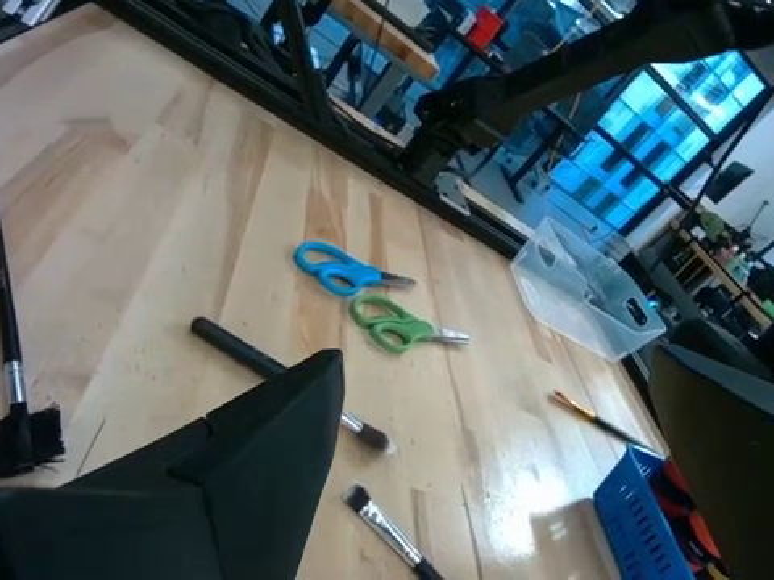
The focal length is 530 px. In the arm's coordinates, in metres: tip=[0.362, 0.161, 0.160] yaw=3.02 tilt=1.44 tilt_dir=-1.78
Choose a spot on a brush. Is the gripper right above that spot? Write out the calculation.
Brush: at (21, 445)
Spot straight below the gripper: below the image
Offset right in the image ≈ -0.098 m
Offset up in the image ≈ 0.053 m
Image right, in the arm's axes = (cos(yaw), sin(yaw)) = (cos(3.02), sin(3.02)) = (-0.993, 0.121)
Image up, in the arm's axes = (-sin(yaw), cos(yaw)) = (-0.121, -0.993)
Move = offset right × image right + offset up × image up = -0.098 × (-0.993, 0.121) + 0.053 × (-0.121, -0.993) = (0.091, -0.064) m
Target = tip + move = (0.362, 0.161) + (0.091, -0.064) = (0.453, 0.097) m
Length of the move = √(0.091² + (-0.064)²) = 0.111 m
Lined up (within 0.02 m)? 0.111 ≥ 0.02, so no
